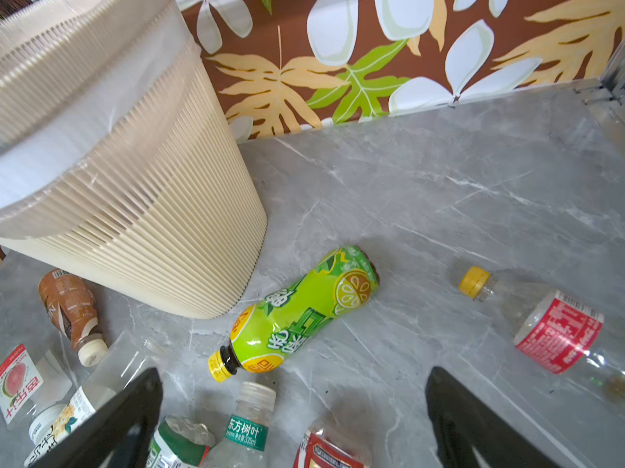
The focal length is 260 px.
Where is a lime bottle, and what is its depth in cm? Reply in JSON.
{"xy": [302, 316], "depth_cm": 27.6}
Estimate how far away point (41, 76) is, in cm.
13.2
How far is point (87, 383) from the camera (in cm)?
32.1
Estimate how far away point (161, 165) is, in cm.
20.9
